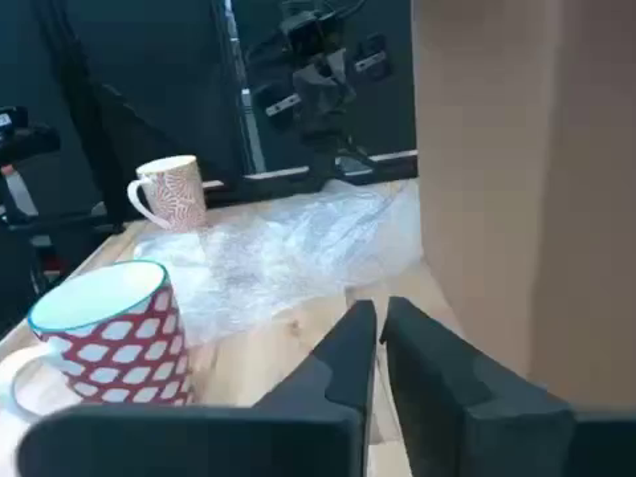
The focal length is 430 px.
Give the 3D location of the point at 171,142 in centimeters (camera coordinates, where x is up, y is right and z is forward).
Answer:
(17.1, -25.9, 77.4)

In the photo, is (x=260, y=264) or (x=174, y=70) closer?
(x=260, y=264)

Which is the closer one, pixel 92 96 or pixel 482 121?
pixel 482 121

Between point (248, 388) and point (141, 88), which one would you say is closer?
point (248, 388)

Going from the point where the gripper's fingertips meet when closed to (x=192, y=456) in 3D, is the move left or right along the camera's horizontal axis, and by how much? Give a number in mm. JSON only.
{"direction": "left", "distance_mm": 26}

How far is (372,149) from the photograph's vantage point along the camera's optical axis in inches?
31.03

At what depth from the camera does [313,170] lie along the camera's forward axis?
75.8cm

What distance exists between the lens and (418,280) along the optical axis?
1.442 feet

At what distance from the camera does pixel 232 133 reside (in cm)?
76.2

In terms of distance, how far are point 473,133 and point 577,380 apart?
0.152 m

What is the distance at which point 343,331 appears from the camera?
0.084 metres

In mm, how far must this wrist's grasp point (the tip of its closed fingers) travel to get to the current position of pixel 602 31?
139

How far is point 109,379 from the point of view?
0.267 metres

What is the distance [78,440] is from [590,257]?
8.56 inches

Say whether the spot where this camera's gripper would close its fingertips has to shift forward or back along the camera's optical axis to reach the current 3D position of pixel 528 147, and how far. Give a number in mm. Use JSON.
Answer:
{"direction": "forward", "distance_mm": 80}

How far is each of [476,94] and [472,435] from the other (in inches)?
8.92

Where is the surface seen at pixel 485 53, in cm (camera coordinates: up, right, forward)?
(9.6, 8.7, 21.8)

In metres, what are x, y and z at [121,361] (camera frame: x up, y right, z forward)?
(-0.075, -0.120, 0.266)

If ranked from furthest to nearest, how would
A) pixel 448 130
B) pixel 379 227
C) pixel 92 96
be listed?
pixel 92 96, pixel 379 227, pixel 448 130

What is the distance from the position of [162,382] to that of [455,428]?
0.271 metres

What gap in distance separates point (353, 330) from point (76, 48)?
2.665 feet

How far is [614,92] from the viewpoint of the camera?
16.2 cm

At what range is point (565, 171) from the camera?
0.178 metres

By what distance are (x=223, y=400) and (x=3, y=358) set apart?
0.259m

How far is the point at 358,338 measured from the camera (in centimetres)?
7.9

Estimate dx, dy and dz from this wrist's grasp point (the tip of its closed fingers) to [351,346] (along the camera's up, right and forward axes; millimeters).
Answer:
(0, -9, -33)

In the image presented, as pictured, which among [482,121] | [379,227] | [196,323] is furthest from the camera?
[379,227]
